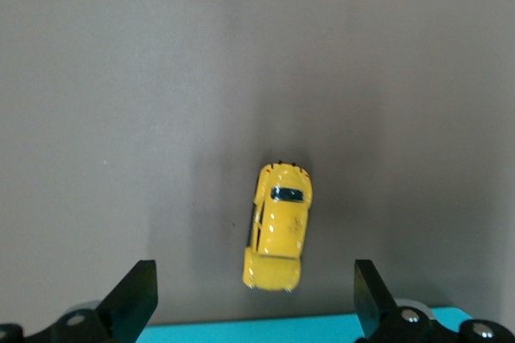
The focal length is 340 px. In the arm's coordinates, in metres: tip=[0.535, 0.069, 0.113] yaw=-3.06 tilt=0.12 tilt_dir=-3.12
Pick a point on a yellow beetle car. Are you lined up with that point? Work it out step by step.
Yellow beetle car: at (283, 198)
Spot straight below the gripper: (248, 197)
Gap right in the picture ≈ 0.026 m
Gap up in the picture ≈ 0.008 m
Picture right, in the arm's axes = (cos(yaw), sin(yaw)) = (cos(-3.06), sin(-3.06)) = (-0.997, -0.082)
Picture up, in the arm's axes = (-sin(yaw), cos(yaw)) = (0.082, -0.997)
Move = gap right × picture right + gap up × picture up = 0.026 × (-0.997, -0.082) + 0.008 × (0.082, -0.997) = (-0.025, -0.010) m
New position = tip + move = (0.535, 0.069) + (-0.025, -0.010) = (0.510, 0.059) m
Distance to move = √((-0.025)² + (-0.010)²) = 0.027 m
Lined up (within 0.02 m)? 0.027 ≥ 0.02, so no
